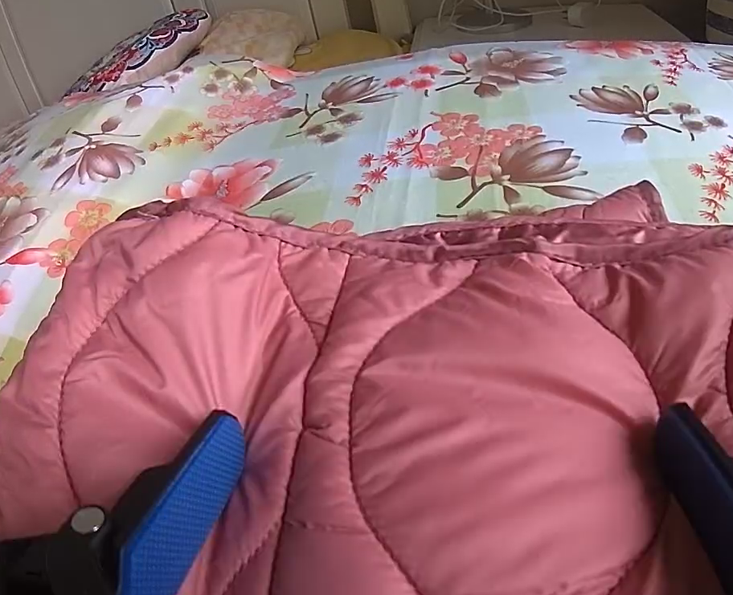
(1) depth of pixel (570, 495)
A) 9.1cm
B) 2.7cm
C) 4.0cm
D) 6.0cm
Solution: A) 9.1cm
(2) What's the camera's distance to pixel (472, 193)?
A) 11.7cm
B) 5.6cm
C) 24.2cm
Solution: C) 24.2cm
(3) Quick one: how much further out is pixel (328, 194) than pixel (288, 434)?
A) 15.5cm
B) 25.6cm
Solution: A) 15.5cm
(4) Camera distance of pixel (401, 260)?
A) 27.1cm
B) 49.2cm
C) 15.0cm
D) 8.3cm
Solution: C) 15.0cm
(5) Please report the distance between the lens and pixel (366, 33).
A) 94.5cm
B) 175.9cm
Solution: A) 94.5cm
